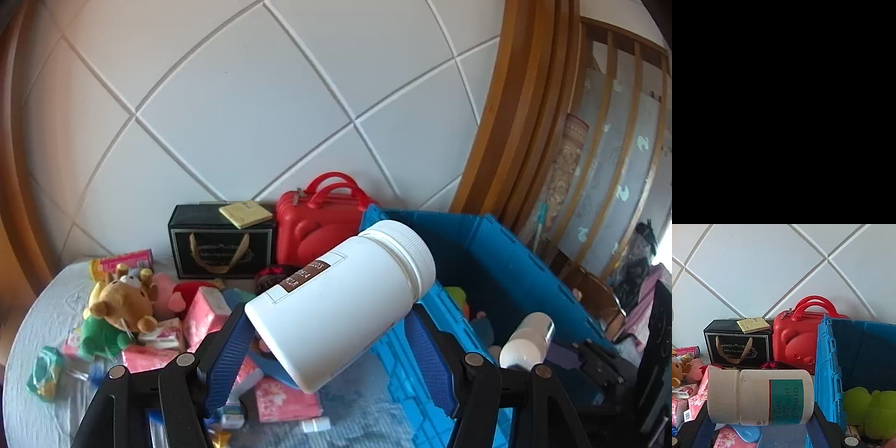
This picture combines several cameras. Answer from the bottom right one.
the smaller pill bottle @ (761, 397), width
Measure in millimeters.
Probably around 32 mm.
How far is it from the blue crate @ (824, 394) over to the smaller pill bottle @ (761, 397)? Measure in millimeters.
My estimate is 205 mm.
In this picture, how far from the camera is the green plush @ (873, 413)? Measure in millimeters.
I'd estimate 398 mm.
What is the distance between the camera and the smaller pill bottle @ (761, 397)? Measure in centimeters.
I'd say 10 cm.
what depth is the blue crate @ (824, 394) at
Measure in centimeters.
28 cm, roughly.
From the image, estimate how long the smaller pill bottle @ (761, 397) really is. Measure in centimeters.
6 cm or so.
